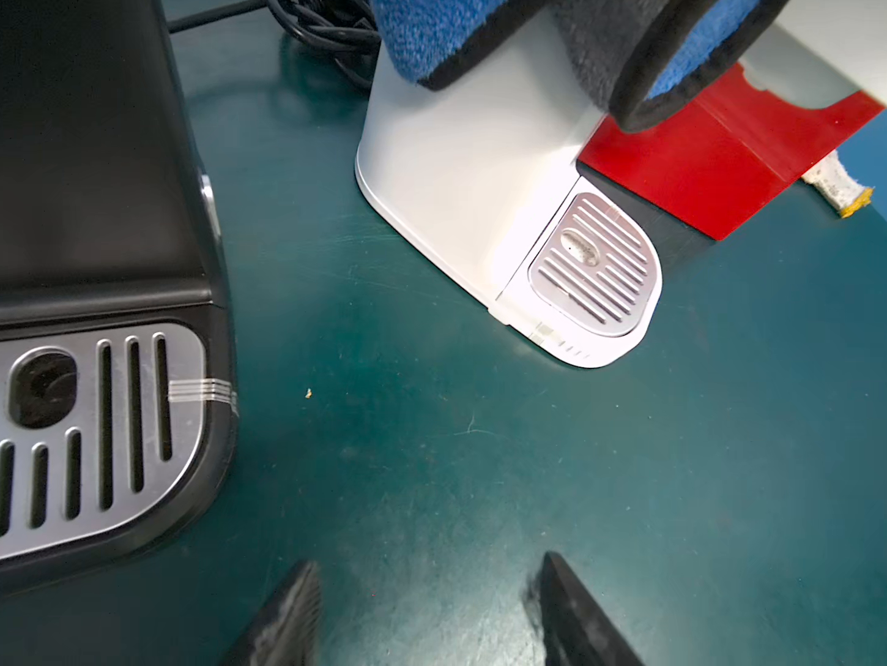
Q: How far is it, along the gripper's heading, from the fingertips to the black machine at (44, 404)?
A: The black machine at (44, 404): 55 millimeters.
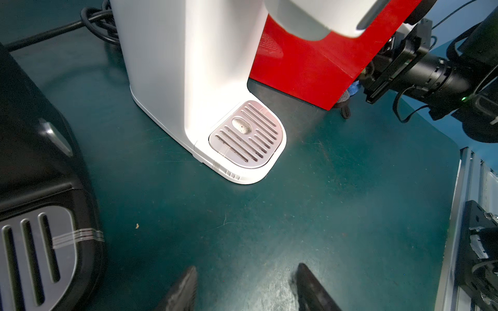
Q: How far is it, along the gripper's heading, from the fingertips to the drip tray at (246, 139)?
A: The drip tray at (246, 139): 128 millimeters.
